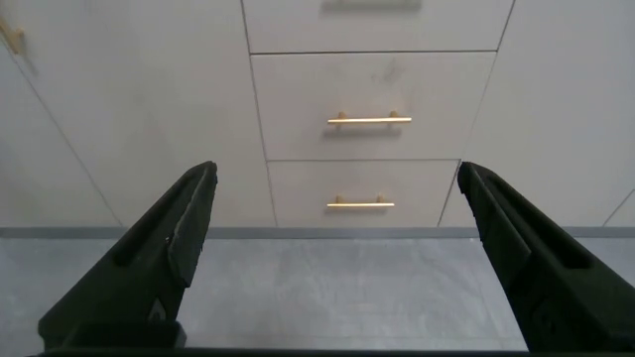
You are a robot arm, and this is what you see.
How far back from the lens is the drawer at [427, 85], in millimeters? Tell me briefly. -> Roughly 588 millimetres from the viewpoint.
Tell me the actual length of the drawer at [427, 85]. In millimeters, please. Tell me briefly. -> That's around 417 millimetres.
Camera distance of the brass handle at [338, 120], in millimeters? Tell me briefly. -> About 629 millimetres.
